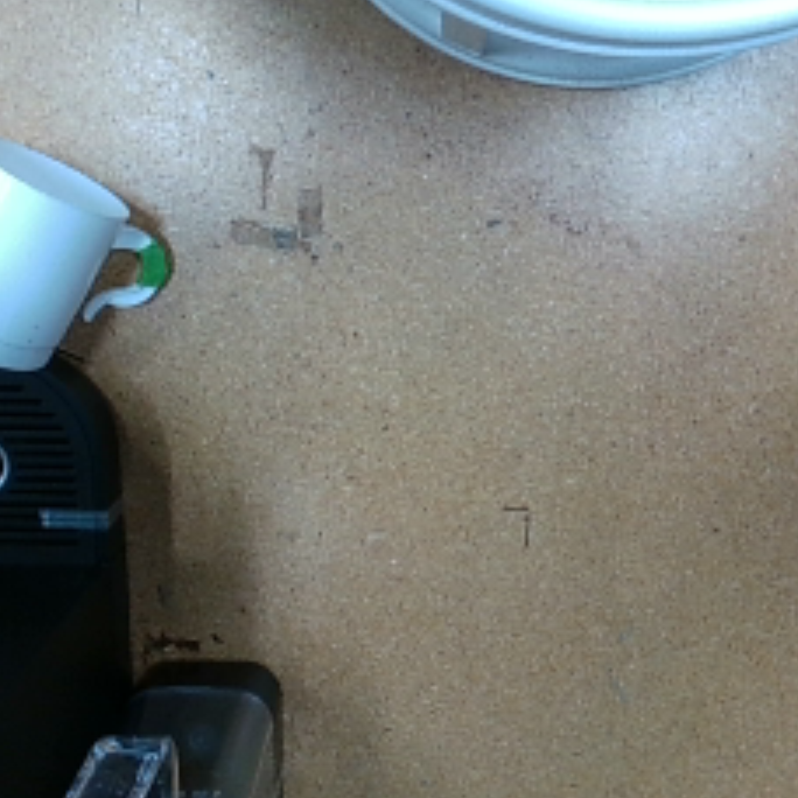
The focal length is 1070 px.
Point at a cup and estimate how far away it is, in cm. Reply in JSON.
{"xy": [29, 232], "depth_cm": 47.2}
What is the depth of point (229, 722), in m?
0.527
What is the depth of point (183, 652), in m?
0.571
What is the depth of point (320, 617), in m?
0.565
